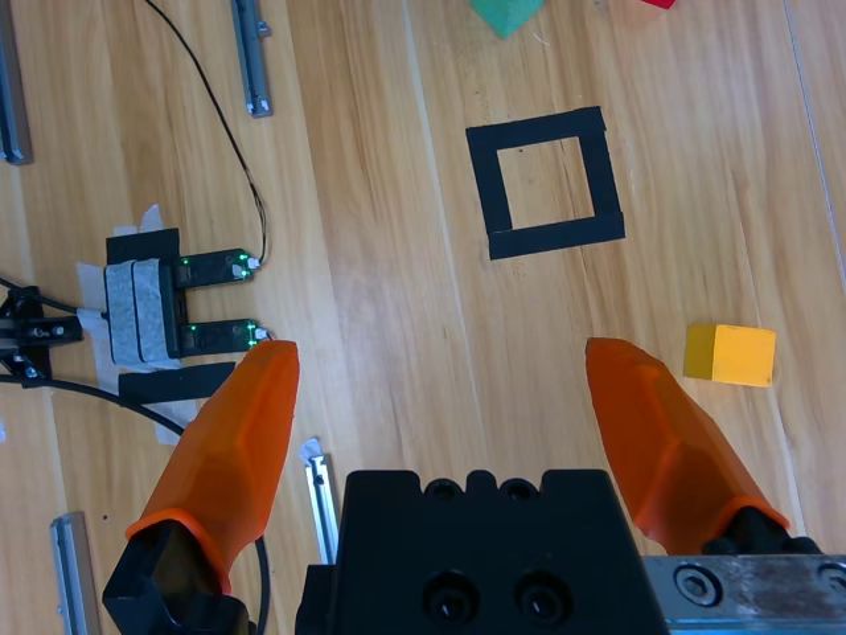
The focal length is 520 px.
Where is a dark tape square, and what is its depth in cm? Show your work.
Position in the image: (545, 180)
Endpoints: (535, 118), (557, 249)
Size in pixels = √((557 - 535)² + (249 - 118)²) = 133 px
Real size ≈ 10.1 cm
Distance from the camera = focal length · real size / size in pixels = 520 · 10.1 / 133 = 39.5 cm
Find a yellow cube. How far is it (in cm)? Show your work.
Position in the image: (730, 355)
Endpoints: (726, 382), (733, 326)
Size in pixels = √((733 - 726)² + (382 - 326)²) = 56 px
Real size ≈ 3.8 cm
Distance from the camera = focal length · real size / size in pixels = 520 · 3.8 / 56 = 35.3 cm
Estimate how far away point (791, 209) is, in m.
0.383
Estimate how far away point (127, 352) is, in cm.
36.8
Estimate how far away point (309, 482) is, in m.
0.372
